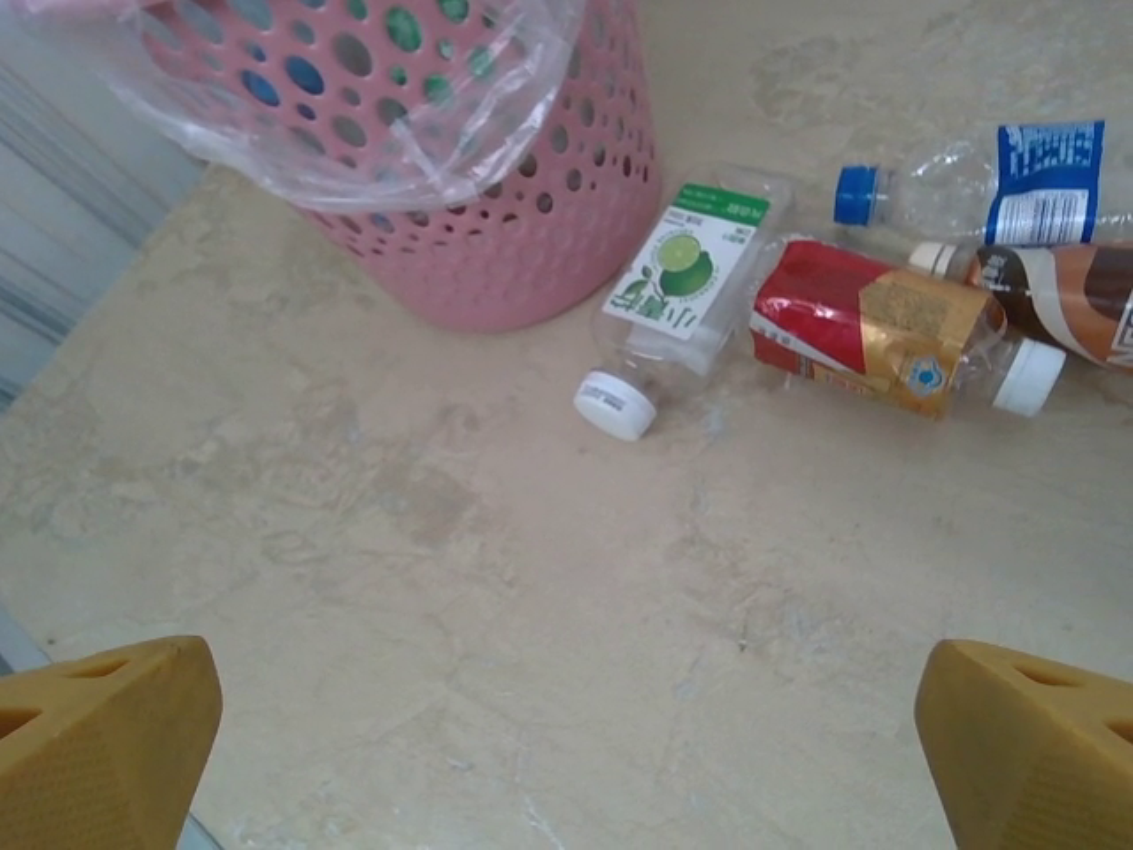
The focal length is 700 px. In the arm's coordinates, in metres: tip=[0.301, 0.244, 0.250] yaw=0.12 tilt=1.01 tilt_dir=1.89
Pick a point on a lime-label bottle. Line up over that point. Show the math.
Lime-label bottle: at (684, 277)
Going straight down, the gripper lands at: (739, 768)
Gap right in the picture ~ 0.003 m
Gap up in the picture ~ 0.224 m
Picture right, in the arm's axes = (cos(yaw), sin(yaw)) = (cos(0.12), sin(0.12)) = (0.993, 0.120)
Picture up, in the arm's axes = (-sin(yaw), cos(yaw)) = (-0.120, 0.993)
Move = gap right * picture right + gap up * picture up = 0.003 * (0.993, 0.120) + 0.224 * (-0.120, 0.993) = (-0.024, 0.223) m
Target = tip + move = (0.301, 0.244) + (-0.024, 0.223) = (0.277, 0.467) m
Distance to move = sqrt((-0.024)**2 + 0.223**2) = 0.224 m
Lined up before moving (within 0.02 m)? 0.224 >= 0.02, so no
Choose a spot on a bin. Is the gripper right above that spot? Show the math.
Bin: at (516, 232)
Going straight down, the gripper lands at: (739, 768)
Gap right in the picture ~ -0.076 m
Gap up in the picture ~ 0.243 m
Picture right, in the arm's axes = (cos(yaw), sin(yaw)) = (cos(0.12), sin(0.12)) = (0.993, 0.120)
Picture up, in the arm's axes = (-sin(yaw), cos(yaw)) = (-0.120, 0.993)
Move = gap right * picture right + gap up * picture up = -0.076 * (0.993, 0.120) + 0.243 * (-0.120, 0.993) = (-0.105, 0.232) m
Target = tip + move = (0.301, 0.244) + (-0.105, 0.232) = (0.196, 0.476) m
Distance to move = sqrt((-0.105)**2 + 0.232**2) = 0.255 m
Lined up (within 0.02 m)? 0.255 >= 0.02, so no
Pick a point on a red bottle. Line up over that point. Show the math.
Red bottle: at (866, 328)
Going straight down, the gripper lands at: (739, 768)
Gap right in the picture ~ 0.078 m
Gap up in the picture ~ 0.165 m
Picture right, in the arm's axes = (cos(yaw), sin(yaw)) = (cos(0.12), sin(0.12)) = (0.993, 0.120)
Picture up, in the arm's axes = (-sin(yaw), cos(yaw)) = (-0.120, 0.993)
Move = gap right * picture right + gap up * picture up = 0.078 * (0.993, 0.120) + 0.165 * (-0.120, 0.993) = (0.058, 0.173) m
Target = tip + move = (0.301, 0.244) + (0.058, 0.173) = (0.359, 0.417) m
Distance to move = sqrt(0.058**2 + 0.173**2) = 0.182 m
Lined up before moving (within 0.02 m)? 0.182 >= 0.02, so no
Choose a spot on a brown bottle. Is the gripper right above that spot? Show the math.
Brown bottle: at (1064, 291)
Going straight down, the gripper lands at: (739, 768)
Gap right in the picture ~ 0.159 m
Gap up in the picture ~ 0.173 m
Picture right, in the arm's axes = (cos(yaw), sin(yaw)) = (cos(0.12), sin(0.12)) = (0.993, 0.120)
Picture up, in the arm's axes = (-sin(yaw), cos(yaw)) = (-0.120, 0.993)
Move = gap right * picture right + gap up * picture up = 0.159 * (0.993, 0.120) + 0.173 * (-0.120, 0.993) = (0.137, 0.191) m
Target = tip + move = (0.301, 0.244) + (0.137, 0.191) = (0.438, 0.435) m
Distance to move = sqrt(0.137**2 + 0.191**2) = 0.235 m
Lined up (within 0.02 m)? 0.235 >= 0.02, so no
